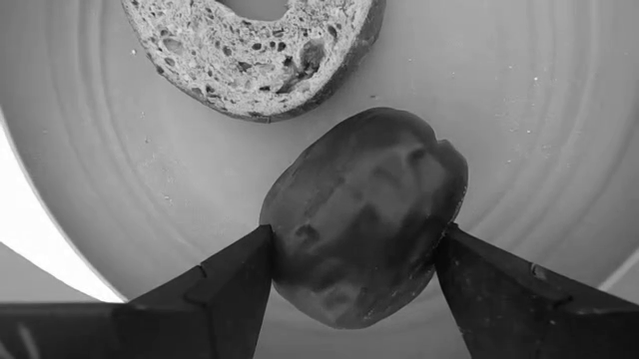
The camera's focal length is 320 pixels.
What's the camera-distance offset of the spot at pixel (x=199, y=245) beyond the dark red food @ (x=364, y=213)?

approx. 73 mm

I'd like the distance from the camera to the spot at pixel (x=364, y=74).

approx. 135 mm

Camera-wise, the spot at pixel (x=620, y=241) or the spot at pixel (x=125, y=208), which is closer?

the spot at pixel (x=620, y=241)

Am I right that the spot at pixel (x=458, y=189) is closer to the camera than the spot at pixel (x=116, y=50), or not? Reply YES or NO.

YES

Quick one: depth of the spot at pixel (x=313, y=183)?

approx. 99 mm

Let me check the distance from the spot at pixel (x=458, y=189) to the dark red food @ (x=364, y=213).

approx. 32 mm

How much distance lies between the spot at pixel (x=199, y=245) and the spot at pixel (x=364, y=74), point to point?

approx. 116 mm

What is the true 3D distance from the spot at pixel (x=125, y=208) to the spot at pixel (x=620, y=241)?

approx. 208 mm

